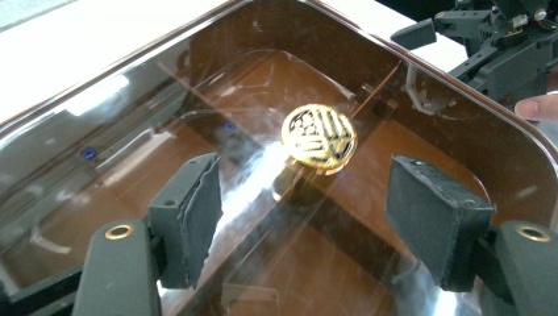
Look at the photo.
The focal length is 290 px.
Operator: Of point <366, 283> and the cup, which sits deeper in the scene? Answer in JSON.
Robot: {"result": null}
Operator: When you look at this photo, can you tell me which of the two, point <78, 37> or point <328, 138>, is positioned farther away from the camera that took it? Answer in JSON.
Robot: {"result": "point <78, 37>"}
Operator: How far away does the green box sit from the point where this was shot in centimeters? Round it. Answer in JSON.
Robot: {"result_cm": null}
